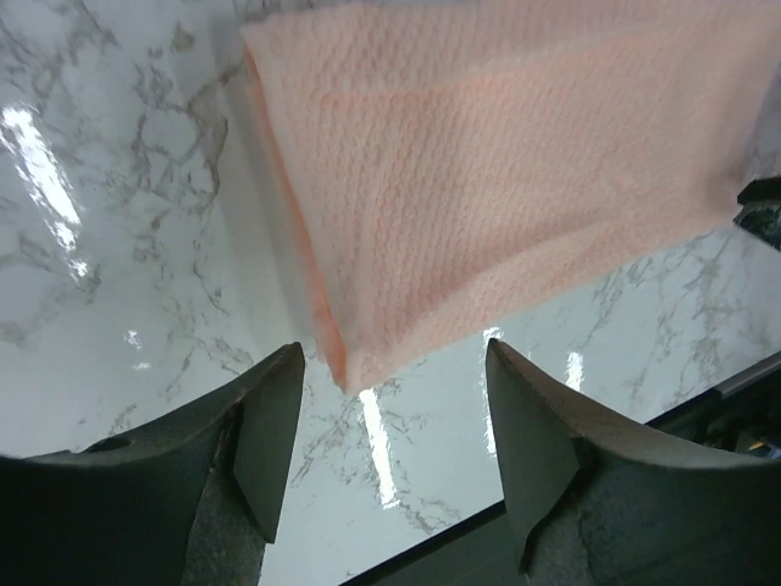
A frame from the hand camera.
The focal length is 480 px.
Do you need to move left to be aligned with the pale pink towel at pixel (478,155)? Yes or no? no
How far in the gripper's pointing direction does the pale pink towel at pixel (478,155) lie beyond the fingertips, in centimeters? 8.2cm
